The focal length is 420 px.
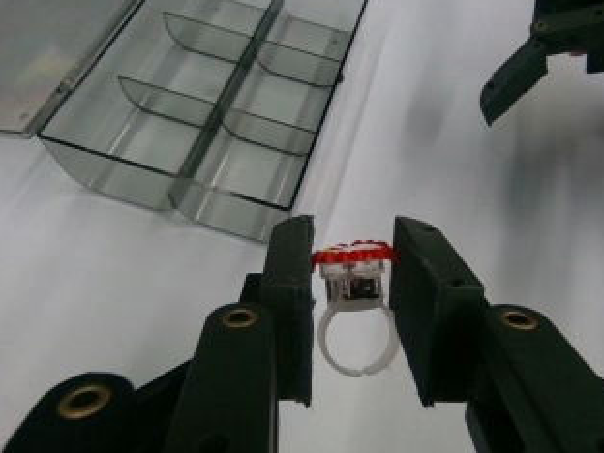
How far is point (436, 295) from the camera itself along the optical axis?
0.072 metres

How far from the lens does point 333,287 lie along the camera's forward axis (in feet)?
0.290

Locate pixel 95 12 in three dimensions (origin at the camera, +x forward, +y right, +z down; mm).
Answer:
(287, -141, -146)

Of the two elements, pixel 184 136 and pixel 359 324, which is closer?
pixel 359 324

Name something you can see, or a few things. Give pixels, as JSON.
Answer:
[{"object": "clear smoke-grey plastic compartment box", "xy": [196, 117]}]

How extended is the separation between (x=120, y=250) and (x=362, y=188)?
0.136m

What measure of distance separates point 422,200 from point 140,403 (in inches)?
8.33

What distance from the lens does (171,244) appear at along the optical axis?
22.1 cm

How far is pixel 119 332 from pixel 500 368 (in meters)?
0.182

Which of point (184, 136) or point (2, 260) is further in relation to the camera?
point (184, 136)

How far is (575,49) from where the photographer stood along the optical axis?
0.629ft

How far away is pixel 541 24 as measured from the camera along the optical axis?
19.4cm

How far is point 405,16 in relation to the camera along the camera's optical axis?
1.036 ft

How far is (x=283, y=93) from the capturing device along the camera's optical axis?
10.62 inches

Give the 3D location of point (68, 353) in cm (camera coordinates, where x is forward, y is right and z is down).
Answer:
(19.4, -10.7, 5.8)

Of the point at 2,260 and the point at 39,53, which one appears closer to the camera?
the point at 2,260

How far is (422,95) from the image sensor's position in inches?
11.11

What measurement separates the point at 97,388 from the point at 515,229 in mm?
241
